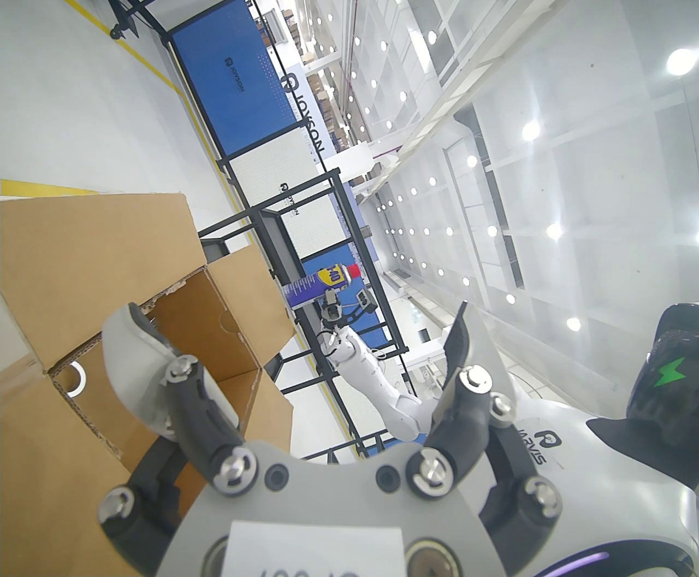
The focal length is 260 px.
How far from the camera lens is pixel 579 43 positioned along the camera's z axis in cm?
216.1

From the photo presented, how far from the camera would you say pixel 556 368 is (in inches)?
167.25

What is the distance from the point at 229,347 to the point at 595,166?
4.007 metres

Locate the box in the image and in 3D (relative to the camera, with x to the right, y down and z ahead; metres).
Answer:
[110, 263], at (-0.210, -0.028, 0.236)

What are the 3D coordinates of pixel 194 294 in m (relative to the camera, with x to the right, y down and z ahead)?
(-0.255, 0.002, 0.473)

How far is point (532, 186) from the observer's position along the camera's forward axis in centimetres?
345.9

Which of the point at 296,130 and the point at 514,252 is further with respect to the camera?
the point at 514,252

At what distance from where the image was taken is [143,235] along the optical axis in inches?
11.28

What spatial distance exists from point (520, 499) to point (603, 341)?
16.620ft

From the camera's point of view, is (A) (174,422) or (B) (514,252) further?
(B) (514,252)

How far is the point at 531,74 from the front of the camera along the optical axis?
2764mm

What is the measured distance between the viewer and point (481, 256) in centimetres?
496.6

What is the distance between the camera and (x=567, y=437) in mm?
361

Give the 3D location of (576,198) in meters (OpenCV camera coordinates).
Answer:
(2.933, -1.150, 2.979)

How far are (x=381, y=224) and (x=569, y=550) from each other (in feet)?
21.035

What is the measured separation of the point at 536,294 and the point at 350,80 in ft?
17.618

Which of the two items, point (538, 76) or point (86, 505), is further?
point (538, 76)

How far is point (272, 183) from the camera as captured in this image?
3.084m
